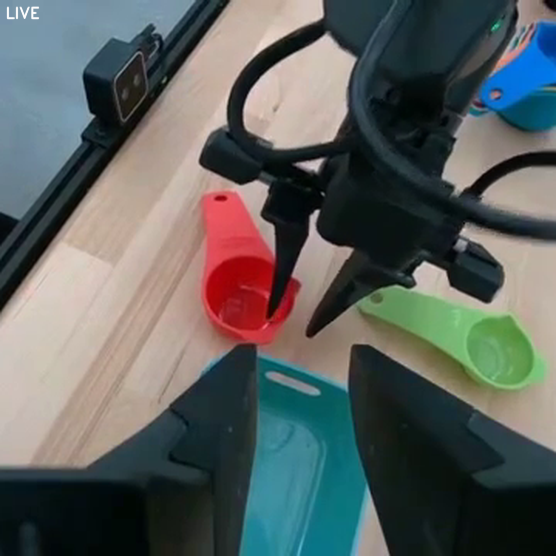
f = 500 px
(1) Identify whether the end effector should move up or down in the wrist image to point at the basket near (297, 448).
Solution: down
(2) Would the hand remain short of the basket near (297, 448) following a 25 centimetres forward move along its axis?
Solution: no
